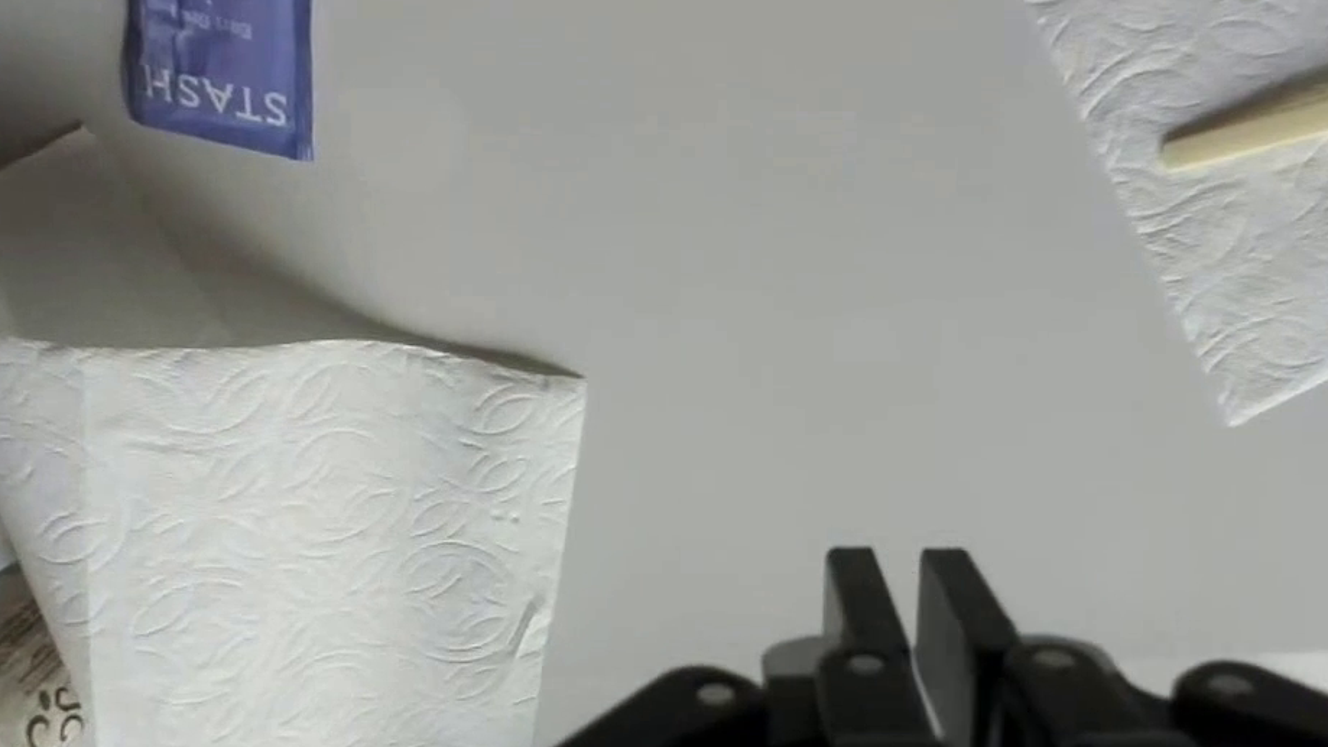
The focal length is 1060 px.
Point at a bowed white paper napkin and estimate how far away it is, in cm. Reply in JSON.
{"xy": [307, 581], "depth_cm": 42.3}
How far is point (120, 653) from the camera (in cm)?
39.1
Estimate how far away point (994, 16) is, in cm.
33.5
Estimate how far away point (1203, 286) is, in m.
0.370
